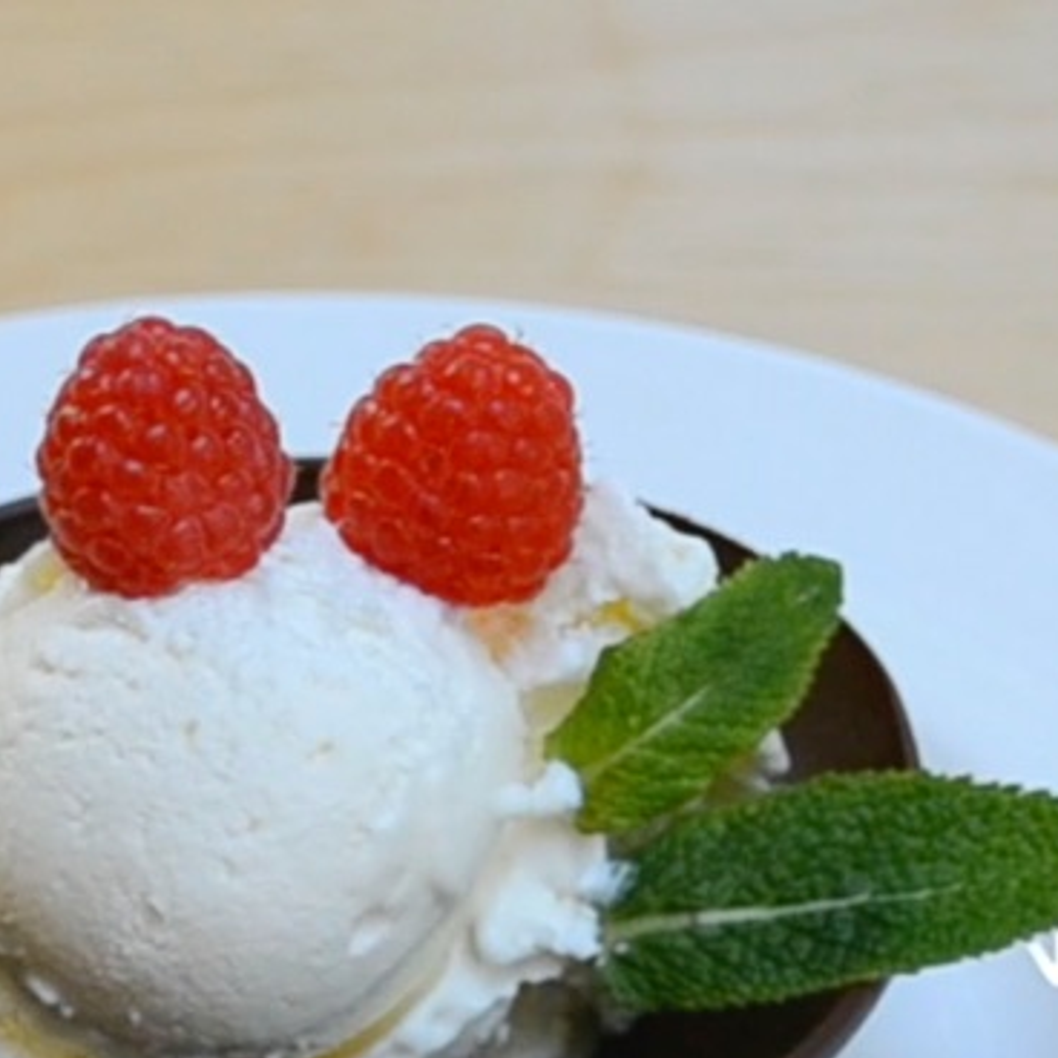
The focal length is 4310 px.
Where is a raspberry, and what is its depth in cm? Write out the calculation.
Position in the image: (162, 461)
Edges: (150, 317), (171, 590)
Apparent size = √((171 − 150)² + (590 − 317)²) = 274 px
Physical size ≈ 2.1 cm
Distance from the camera = focal length × physical size ÷ apparent size = 4310 × 2.1 ÷ 274 = 33.0 cm
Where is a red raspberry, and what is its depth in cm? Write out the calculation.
Position in the image: (461, 470)
Edges: (426, 590), (498, 332)
Apparent size = √((498 − 426)² + (590 − 332)²) = 268 px
Physical size ≈ 2.1 cm
Distance from the camera = focal length × physical size ÷ apparent size = 4310 × 2.1 ÷ 268 = 33.8 cm
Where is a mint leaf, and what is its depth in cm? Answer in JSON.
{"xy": [849, 889], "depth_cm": 33.7}
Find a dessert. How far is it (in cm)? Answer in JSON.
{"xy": [355, 792], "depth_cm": 33.0}
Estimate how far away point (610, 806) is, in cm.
34.2
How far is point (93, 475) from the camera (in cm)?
33.3
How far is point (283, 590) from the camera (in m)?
0.338
